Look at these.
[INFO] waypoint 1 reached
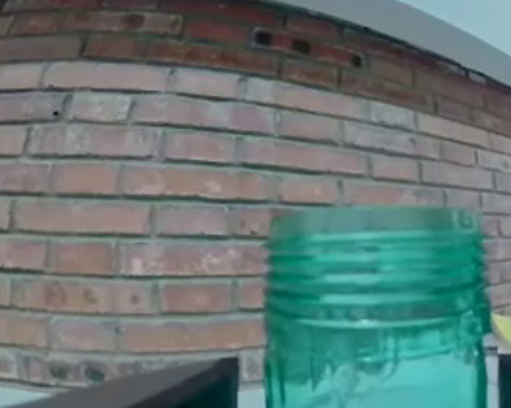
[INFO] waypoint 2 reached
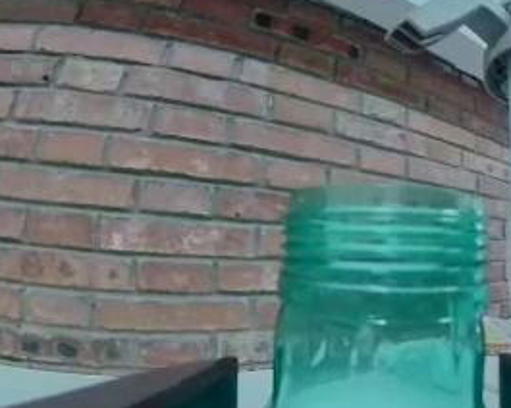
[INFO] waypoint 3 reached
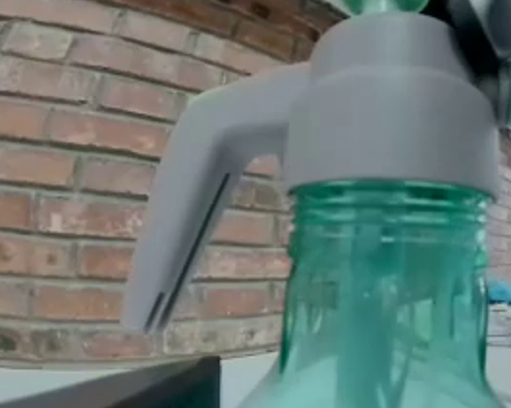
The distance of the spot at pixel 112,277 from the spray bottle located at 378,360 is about 0.444m.
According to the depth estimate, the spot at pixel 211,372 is 0.081m from the camera.
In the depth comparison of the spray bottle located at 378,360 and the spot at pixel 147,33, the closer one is the spray bottle located at 378,360.
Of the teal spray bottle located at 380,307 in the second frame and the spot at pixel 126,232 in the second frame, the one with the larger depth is the spot at pixel 126,232 in the second frame.
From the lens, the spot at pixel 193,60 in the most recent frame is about 0.484m away.
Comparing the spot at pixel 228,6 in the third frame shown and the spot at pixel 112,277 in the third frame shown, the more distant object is the spot at pixel 228,6 in the third frame shown.
